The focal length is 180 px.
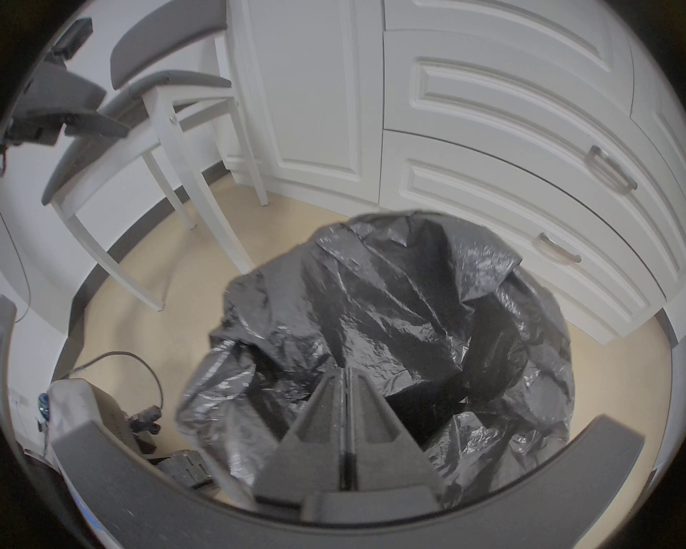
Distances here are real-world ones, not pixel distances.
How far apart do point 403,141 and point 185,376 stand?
65.3 cm

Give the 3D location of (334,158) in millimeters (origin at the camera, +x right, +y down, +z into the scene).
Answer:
(-18, -283, 406)

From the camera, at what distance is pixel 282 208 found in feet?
1.990

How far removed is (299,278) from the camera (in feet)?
0.375

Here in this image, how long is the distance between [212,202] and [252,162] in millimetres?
370

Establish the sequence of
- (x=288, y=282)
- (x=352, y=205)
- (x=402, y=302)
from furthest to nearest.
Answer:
(x=352, y=205), (x=402, y=302), (x=288, y=282)

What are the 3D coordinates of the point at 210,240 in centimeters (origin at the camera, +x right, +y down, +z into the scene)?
(-45.2, -11.8, 54.7)

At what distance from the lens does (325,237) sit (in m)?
0.138

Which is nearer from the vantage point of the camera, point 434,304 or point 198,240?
point 434,304

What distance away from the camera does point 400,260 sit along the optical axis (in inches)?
5.12

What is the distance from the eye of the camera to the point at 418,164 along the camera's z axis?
307 millimetres

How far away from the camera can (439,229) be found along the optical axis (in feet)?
0.370

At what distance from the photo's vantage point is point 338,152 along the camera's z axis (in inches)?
15.19

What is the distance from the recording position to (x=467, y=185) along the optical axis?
0.910 feet

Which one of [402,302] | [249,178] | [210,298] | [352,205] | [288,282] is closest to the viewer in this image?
[288,282]

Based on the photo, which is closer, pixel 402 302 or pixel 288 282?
pixel 288 282

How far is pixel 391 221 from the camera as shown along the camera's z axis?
0.131 metres

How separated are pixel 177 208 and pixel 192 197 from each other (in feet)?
1.666

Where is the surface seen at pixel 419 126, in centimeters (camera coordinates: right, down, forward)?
(13.4, -25.7, 25.2)

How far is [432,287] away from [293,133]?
0.512 meters

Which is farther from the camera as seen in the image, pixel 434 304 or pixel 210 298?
pixel 210 298

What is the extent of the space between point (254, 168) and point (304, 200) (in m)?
0.202

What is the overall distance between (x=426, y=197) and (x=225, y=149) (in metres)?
0.830
